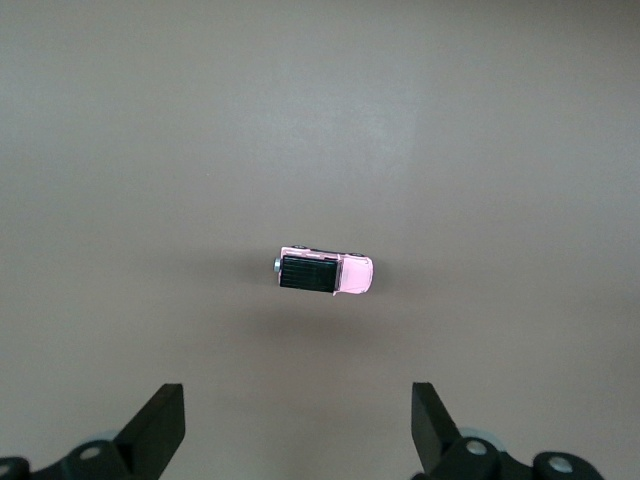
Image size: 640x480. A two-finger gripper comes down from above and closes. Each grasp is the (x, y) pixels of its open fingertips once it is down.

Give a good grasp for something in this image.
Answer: [[322, 295], [329, 245]]

